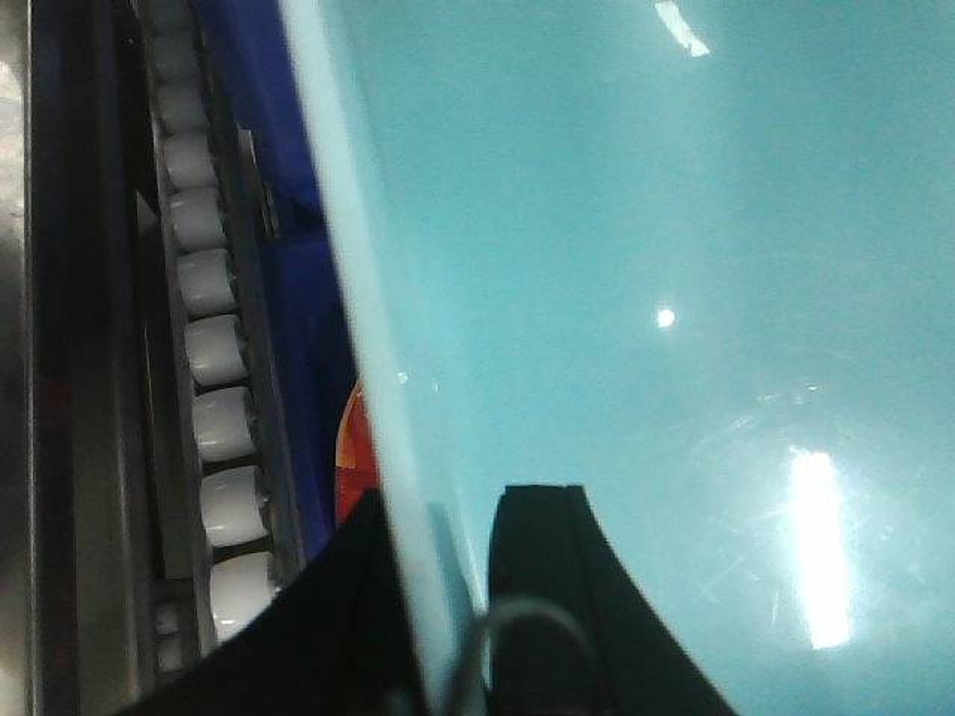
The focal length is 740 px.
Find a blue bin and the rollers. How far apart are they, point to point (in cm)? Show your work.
Blue bin: at (628, 297), depth ≈ 19.1 cm
Rollers: at (215, 351), depth ≈ 33.6 cm
Difference in the image plane ≈ 15.5 cm
Depth difference = 33.6 − 19.1 = 14.5 cm
Distance = √(difference in the image plane² + depth difference²) = √(15.5² + 14.5²) = 21.2 cm
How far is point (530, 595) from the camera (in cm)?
8.6
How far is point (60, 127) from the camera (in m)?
0.367
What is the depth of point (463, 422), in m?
0.184
